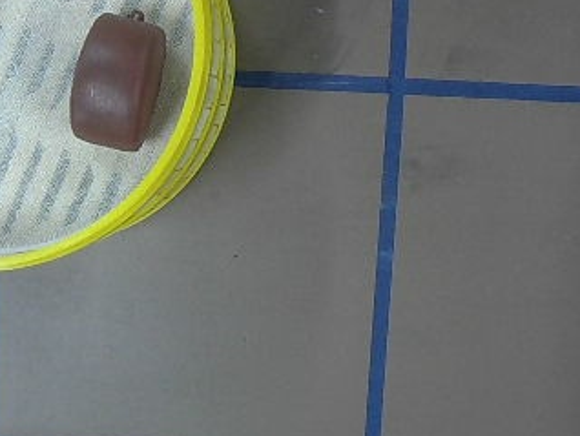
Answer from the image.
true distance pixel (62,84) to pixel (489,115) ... 25 cm
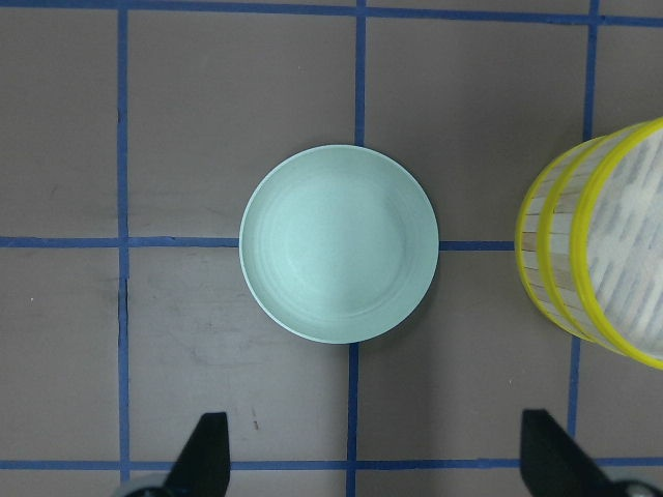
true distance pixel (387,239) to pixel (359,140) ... 11 cm
